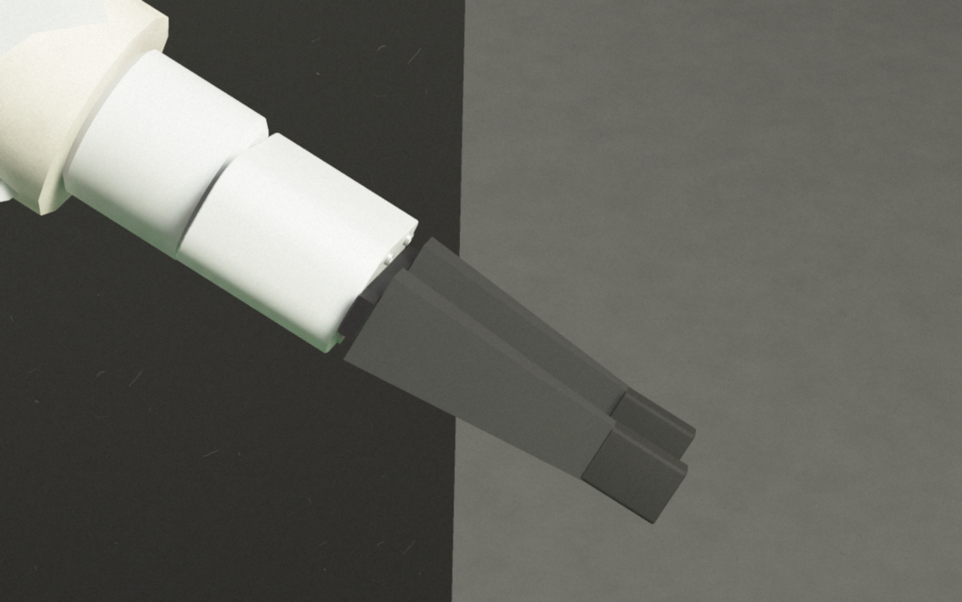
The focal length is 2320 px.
Seen from the camera, the point at 300,259 lies at a depth of 28.0 in.
The estimated distance from the point at 674,281 to the point at 740,427 is 12.6 in.
From where the picture was taken, the point at 674,281 is about 113.1 in away.
The point at 688,461 is at a depth of 100.2 in.
Looking through the camera, the point at 673,418 is about 30.2 in away.
The image puts the point at 740,427 at a depth of 102.5 in.
